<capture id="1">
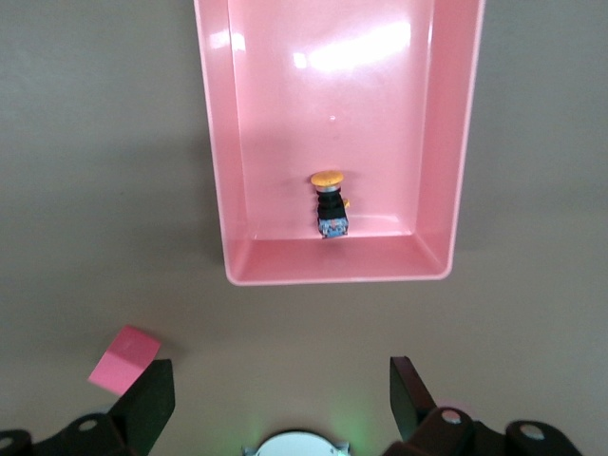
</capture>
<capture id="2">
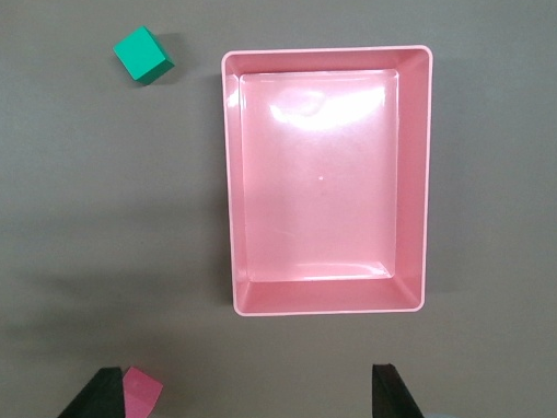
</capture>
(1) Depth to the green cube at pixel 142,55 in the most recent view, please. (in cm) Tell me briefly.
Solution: Roughly 53.2 centimeters.
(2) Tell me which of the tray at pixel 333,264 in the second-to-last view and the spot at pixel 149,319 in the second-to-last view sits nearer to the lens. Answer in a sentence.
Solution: It's the tray at pixel 333,264 in the second-to-last view.
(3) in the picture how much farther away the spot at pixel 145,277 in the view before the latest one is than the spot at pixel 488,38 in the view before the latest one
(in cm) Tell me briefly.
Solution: 10.8 centimeters.
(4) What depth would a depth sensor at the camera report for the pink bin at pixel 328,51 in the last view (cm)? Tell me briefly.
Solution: Approximately 49.6 centimeters.
